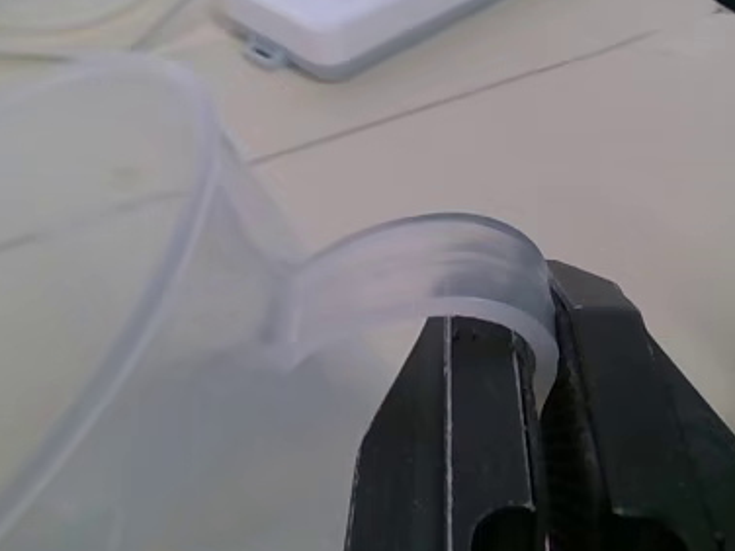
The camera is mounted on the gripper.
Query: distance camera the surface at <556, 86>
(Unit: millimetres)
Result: 316mm
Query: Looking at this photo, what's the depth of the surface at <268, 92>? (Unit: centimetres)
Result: 33.0cm
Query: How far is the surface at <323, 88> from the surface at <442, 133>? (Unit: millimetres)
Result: 62mm
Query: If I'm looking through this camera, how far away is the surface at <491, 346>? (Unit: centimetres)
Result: 7.4cm
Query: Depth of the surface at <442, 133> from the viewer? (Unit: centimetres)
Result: 29.8cm
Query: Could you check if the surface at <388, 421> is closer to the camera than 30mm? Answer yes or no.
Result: no
